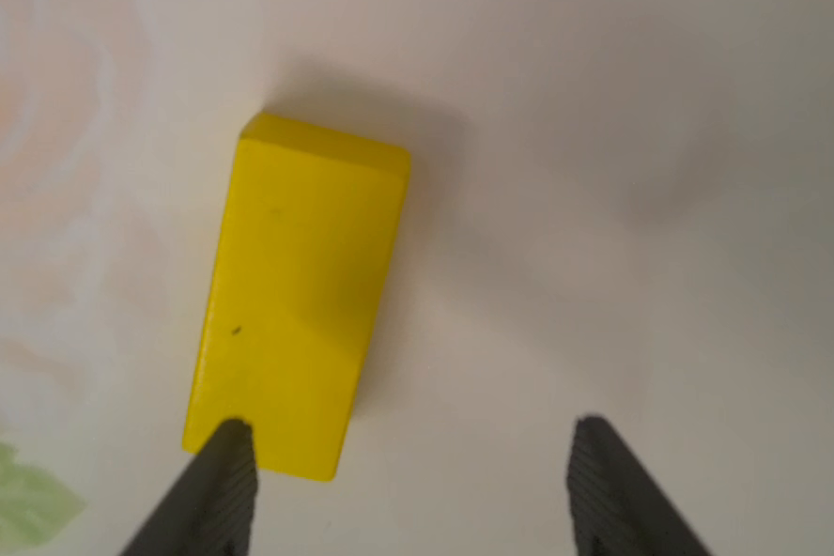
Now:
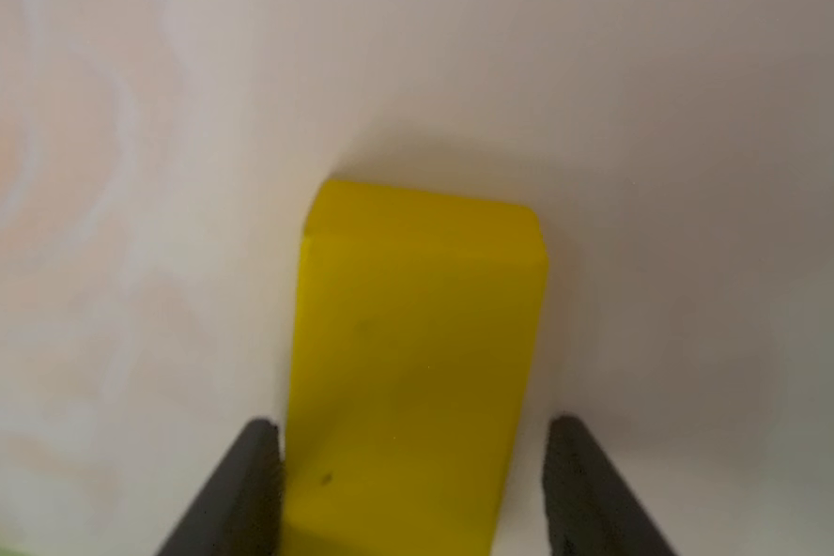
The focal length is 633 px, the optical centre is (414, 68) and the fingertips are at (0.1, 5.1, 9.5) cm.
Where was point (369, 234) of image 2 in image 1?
[287, 148]
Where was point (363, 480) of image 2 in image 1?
[264, 332]
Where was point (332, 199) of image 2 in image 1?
[262, 124]
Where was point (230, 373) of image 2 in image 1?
[176, 272]
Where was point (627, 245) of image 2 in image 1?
[483, 173]
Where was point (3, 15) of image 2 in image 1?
out of view
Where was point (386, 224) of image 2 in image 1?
[297, 138]
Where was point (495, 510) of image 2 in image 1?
[362, 360]
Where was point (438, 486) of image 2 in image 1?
[319, 338]
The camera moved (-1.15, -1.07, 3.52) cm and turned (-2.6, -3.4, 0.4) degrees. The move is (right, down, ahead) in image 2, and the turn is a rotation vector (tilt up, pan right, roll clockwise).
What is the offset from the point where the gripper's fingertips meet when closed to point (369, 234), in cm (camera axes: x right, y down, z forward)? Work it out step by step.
In image 1: (287, 148)
Lens distortion: small
With the camera's turn undone = (287, 148) rotated by (2.6, 3.4, -0.4) degrees = (327, 119)
Shift in y = 119 − 234 = -115 px
Pixels from centre = 119 − 68 = 51 px
Depth = (focal length × move down − pixels from centre × move ahead) / shift = (633 × (-1.07) − 51 × 3.52) / (-115) = (-677.31 − 179.52) / (-115) = -856.83 / (-115) = 7.5 cm
Right of the camera ≈ -0.5 cm
Down from the camera ≈ 1.8 cm
Offset = (right, down, depth) − fingertips = (-0.5, 1.8, 7.5) − (0.1, 5.1, 9.5) = (-0.6, -3.3, -2.0) cm
Between the fingers? no
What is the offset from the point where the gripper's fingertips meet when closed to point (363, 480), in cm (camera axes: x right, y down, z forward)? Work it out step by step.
In image 1: (264, 332)
Lens distortion: small
With the camera's turn undone = (264, 332) rotated by (2.6, 3.4, -0.4) degrees = (307, 297)
Shift in y = 297 − 480 = -183 px
Pixels from centre = 297 − 68 = 229 px
Depth = (focal length × move down − pixels from centre × move ahead) / shift = (633 × (-1.07) − 229 × 3.52) / (-183) = (-677.31 − 806.08) / (-183) = -1483.39 / (-183) = 8.1 cm
Right of the camera ≈ -0.6 cm
Down from the camera ≈ 4.9 cm
Offset = (right, down, depth) − fingertips = (-0.6, 4.9, 8.1) − (0.1, 5.1, 9.5) = (-0.7, -0.2, -1.4) cm
Between the fingers? yes
